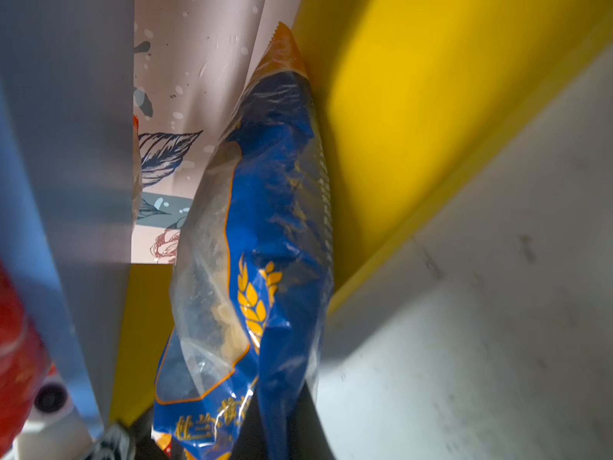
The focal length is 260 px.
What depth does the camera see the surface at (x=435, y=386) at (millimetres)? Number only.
110
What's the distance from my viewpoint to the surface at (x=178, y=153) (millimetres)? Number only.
451
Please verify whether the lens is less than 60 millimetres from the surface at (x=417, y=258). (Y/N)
N
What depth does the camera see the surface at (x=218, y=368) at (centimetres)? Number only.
11.1
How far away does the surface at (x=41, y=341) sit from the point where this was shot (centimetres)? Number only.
9.6
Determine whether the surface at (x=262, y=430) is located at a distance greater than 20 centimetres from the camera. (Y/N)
N
